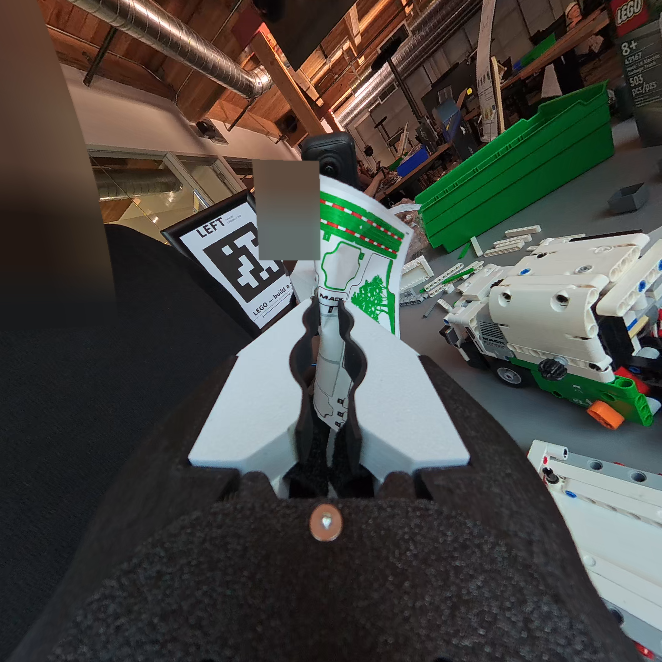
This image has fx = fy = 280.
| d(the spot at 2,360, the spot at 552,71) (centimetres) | 513.5 |
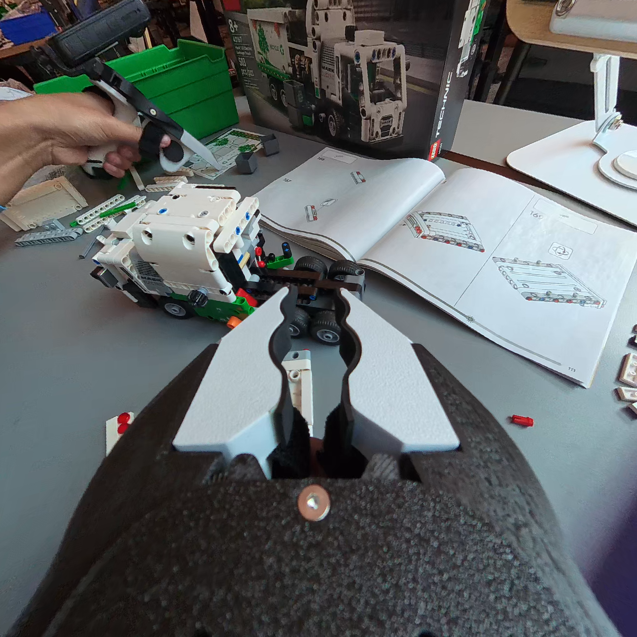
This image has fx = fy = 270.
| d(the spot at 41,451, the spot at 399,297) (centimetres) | 30.1 |
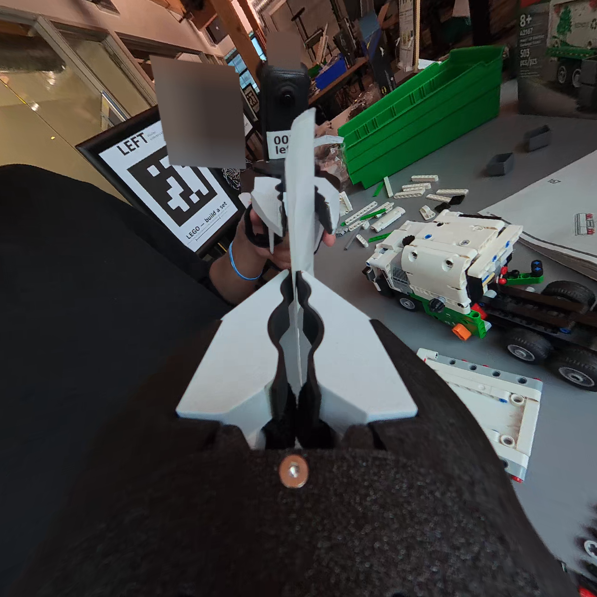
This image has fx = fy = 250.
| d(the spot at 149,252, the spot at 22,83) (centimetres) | 316.9 |
